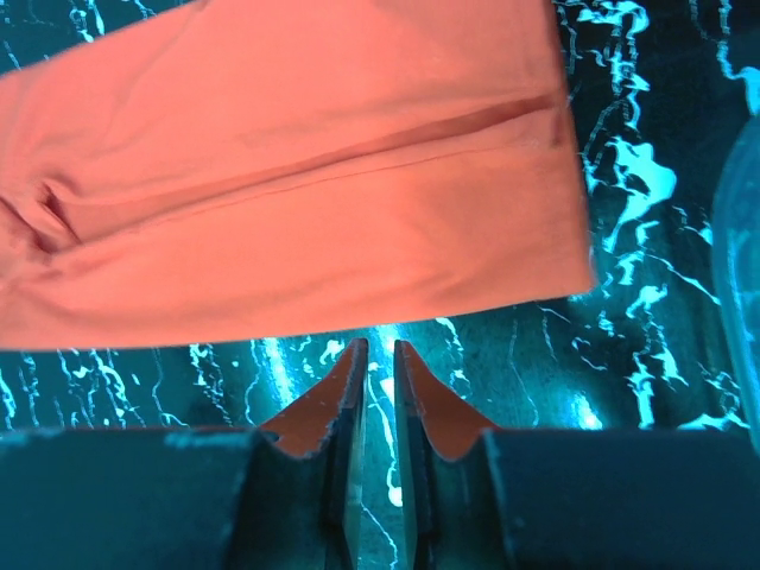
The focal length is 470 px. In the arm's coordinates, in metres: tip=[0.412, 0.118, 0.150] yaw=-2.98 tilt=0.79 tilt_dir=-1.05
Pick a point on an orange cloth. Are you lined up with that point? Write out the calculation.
Orange cloth: at (233, 169)
Where the gripper would land, going straight down: (460, 292)
Offset right in the picture: about -0.150 m
Offset up in the picture: about 0.077 m
Picture right, in the arm's axes = (cos(yaw), sin(yaw)) = (cos(-2.98), sin(-2.98)) = (-0.987, -0.161)
Picture up, in the arm's axes = (-sin(yaw), cos(yaw)) = (0.161, -0.987)
Move = offset right * picture right + offset up * picture up = -0.150 * (-0.987, -0.161) + 0.077 * (0.161, -0.987) = (0.160, -0.052) m
Target = tip + move = (0.412, 0.118) + (0.160, -0.052) = (0.572, 0.066) m
Length of the move = sqrt(0.160^2 + (-0.052)^2) = 0.168 m
Lined up (within 0.02 m)? 0.168 >= 0.02, so no
